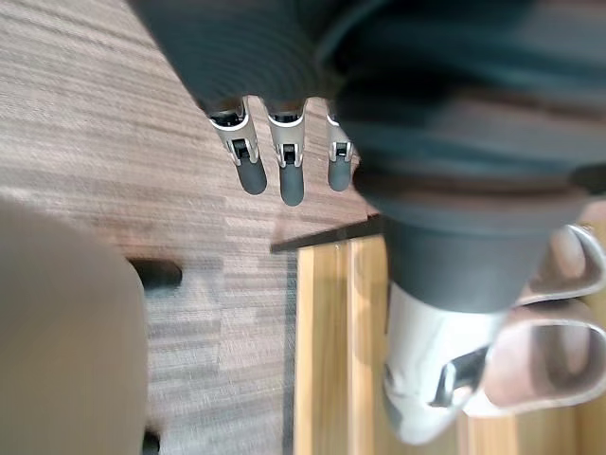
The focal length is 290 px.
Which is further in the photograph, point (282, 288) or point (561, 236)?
point (282, 288)

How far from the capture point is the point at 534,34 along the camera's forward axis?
0.038m

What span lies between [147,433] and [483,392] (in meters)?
0.551

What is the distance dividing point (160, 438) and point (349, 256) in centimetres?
47.0

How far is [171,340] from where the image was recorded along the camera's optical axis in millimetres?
534

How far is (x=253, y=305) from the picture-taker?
24.19 inches

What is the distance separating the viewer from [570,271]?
27.7 centimetres

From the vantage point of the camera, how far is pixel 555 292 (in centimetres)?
26.6

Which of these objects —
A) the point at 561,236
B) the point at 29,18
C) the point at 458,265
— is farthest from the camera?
the point at 29,18

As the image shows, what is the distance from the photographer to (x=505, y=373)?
0.246m

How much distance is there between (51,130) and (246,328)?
1.607 feet

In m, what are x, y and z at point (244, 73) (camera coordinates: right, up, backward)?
(-0.016, 0.038, -0.068)

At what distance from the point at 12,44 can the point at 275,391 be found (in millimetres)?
786

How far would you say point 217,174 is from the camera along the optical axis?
60.0 cm

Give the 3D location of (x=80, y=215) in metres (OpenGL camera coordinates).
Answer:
(-0.390, 0.034, -0.486)

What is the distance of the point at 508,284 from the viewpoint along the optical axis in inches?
2.52

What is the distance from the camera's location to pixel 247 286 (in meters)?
0.612

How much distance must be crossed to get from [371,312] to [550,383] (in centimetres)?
19.3

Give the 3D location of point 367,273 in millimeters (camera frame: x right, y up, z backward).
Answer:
(79, -53, -401)

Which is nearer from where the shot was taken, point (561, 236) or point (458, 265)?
point (458, 265)

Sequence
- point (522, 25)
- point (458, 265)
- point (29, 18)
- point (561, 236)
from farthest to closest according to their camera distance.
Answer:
1. point (29, 18)
2. point (561, 236)
3. point (458, 265)
4. point (522, 25)

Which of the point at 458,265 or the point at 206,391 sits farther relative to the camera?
the point at 206,391

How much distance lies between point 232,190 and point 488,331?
592 mm
